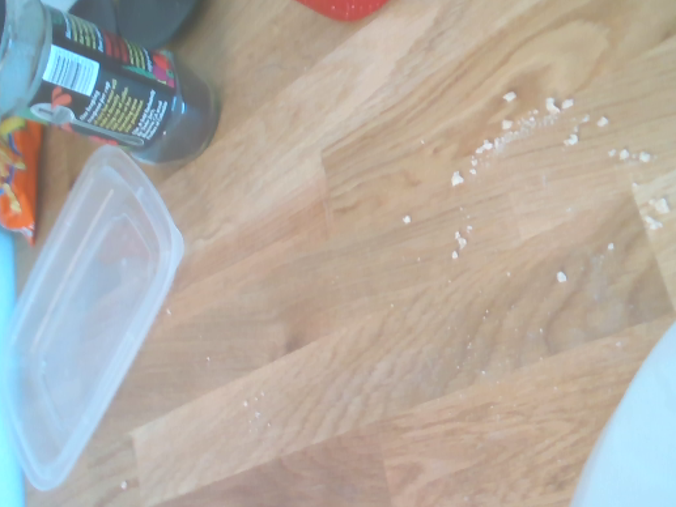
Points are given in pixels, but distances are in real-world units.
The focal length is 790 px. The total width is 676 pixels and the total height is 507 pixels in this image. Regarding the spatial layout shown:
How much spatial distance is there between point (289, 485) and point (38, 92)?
0.767ft

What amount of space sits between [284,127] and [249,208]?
0.049 meters

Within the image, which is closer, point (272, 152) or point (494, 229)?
point (494, 229)

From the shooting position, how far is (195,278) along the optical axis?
0.469 meters

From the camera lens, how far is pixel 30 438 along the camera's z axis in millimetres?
558

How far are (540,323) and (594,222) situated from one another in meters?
0.044

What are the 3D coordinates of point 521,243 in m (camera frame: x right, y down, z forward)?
(0.074, -0.004, 0.321)

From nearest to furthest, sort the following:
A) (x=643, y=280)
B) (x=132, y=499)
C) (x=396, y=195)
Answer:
(x=643, y=280), (x=396, y=195), (x=132, y=499)

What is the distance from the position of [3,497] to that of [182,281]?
222 millimetres

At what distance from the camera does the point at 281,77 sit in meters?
0.441

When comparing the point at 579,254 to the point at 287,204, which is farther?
the point at 287,204

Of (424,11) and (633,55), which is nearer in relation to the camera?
(633,55)

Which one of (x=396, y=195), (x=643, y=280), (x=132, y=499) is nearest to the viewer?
(x=643, y=280)

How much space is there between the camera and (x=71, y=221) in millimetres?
568

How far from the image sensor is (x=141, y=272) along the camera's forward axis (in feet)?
1.654

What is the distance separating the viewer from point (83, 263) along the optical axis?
0.558 meters

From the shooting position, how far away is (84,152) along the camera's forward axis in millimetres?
587

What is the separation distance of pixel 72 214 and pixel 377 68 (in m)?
0.279

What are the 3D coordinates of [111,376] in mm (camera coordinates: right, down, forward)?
(-141, 77, 498)

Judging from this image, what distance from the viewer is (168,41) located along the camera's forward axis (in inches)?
20.29

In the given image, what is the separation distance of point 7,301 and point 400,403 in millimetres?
399

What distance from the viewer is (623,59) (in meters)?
0.303

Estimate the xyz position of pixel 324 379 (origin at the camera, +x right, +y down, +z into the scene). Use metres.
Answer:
(-0.006, 0.061, 0.384)
